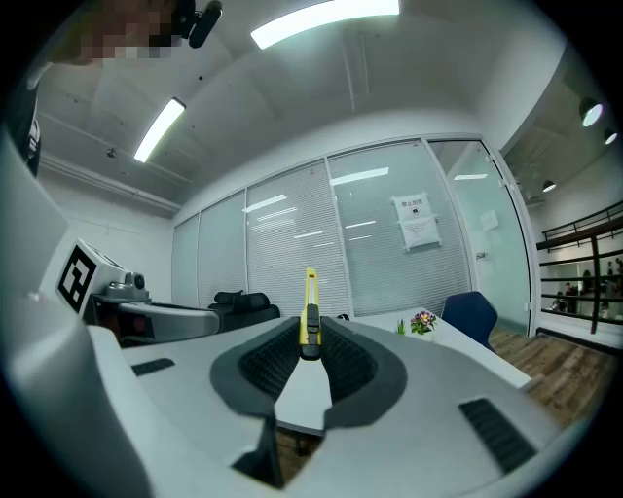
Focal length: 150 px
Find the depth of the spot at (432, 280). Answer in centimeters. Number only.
96

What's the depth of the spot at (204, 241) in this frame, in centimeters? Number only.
191

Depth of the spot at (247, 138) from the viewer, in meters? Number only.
1.95

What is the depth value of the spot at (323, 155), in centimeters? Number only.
143

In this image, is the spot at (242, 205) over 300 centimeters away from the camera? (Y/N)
N

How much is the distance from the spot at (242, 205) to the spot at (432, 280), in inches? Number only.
84

